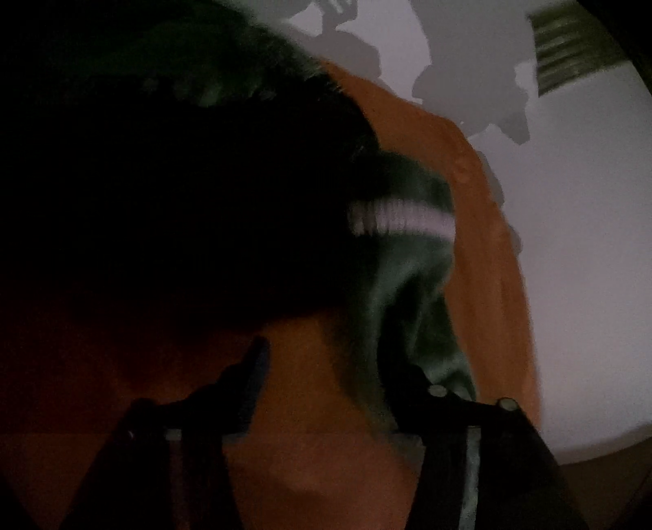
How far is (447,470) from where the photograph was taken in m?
0.044

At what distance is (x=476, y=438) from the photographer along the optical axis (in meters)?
0.051

